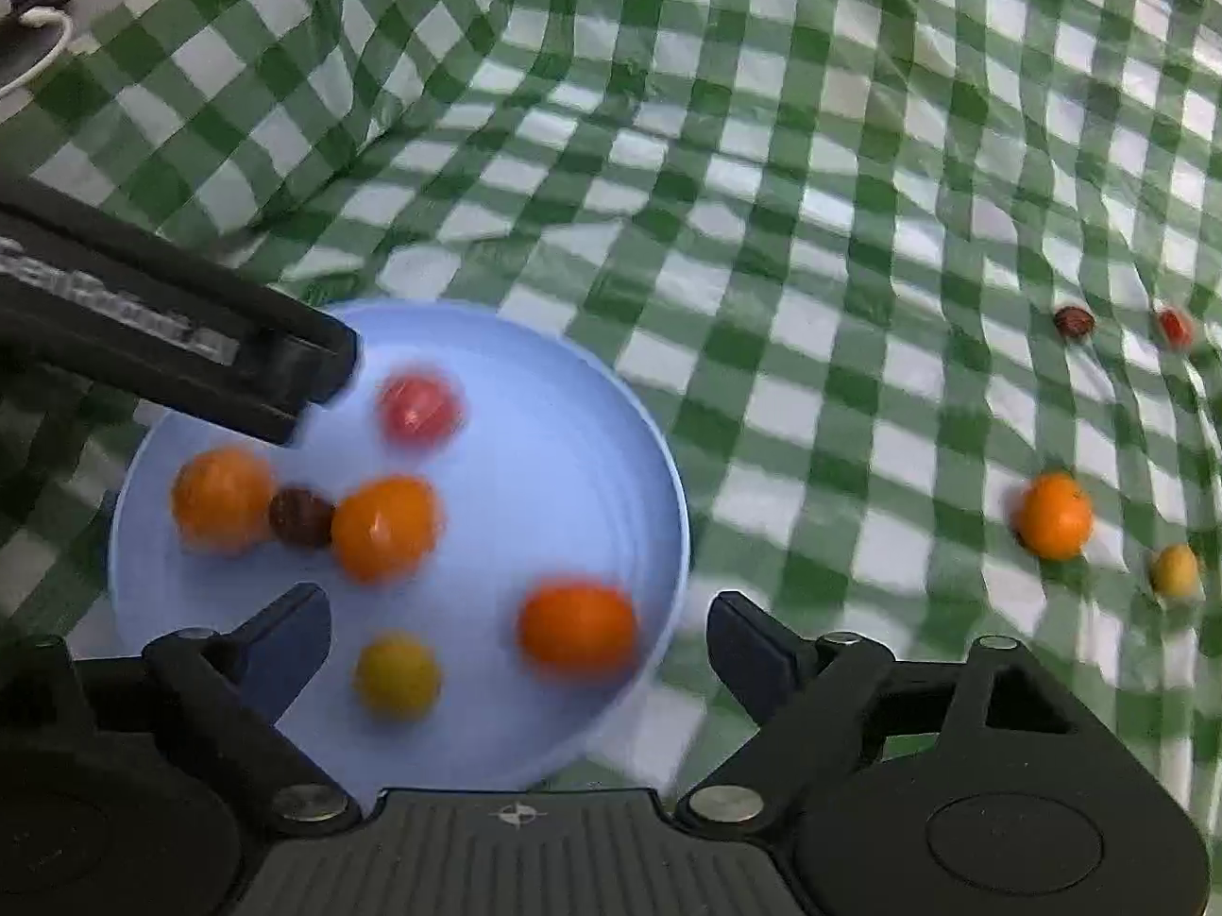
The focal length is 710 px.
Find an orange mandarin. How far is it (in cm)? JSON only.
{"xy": [576, 627], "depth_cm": 20.5}
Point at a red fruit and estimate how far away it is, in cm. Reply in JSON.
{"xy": [418, 410], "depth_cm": 26.3}
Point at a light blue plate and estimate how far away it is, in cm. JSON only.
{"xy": [621, 405], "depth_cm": 26.7}
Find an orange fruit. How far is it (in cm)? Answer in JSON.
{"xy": [1053, 516], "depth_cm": 24.2}
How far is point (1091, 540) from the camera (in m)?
0.252
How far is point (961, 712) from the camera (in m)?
0.066
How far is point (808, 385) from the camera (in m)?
0.311
